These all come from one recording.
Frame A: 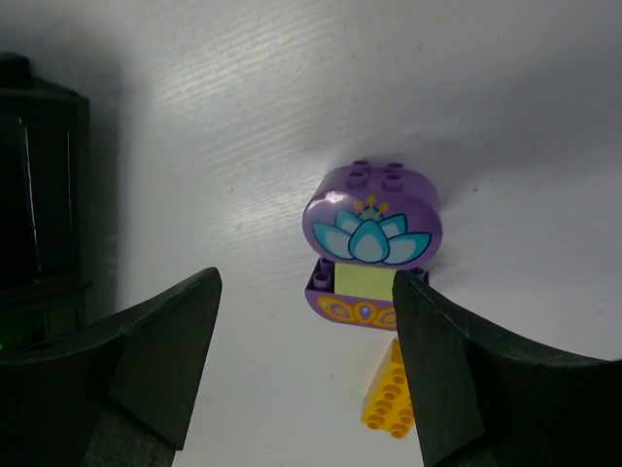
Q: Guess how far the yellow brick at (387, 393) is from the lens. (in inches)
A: about 9.3 inches
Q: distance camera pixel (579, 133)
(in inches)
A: about 6.4 inches
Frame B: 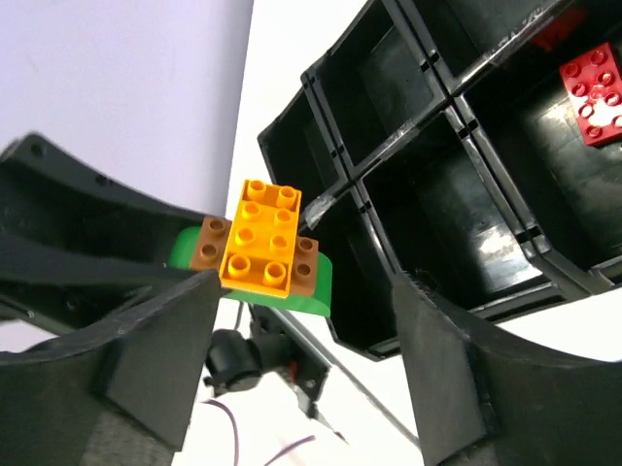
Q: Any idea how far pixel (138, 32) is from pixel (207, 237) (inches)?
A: about 20.3 inches
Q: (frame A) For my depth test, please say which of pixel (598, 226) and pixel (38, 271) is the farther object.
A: pixel (38, 271)
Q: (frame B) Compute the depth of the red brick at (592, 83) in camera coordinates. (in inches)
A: about 10.6 inches
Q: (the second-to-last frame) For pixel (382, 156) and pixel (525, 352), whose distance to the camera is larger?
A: pixel (382, 156)
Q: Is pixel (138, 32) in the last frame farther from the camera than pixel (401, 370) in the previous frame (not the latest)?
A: yes
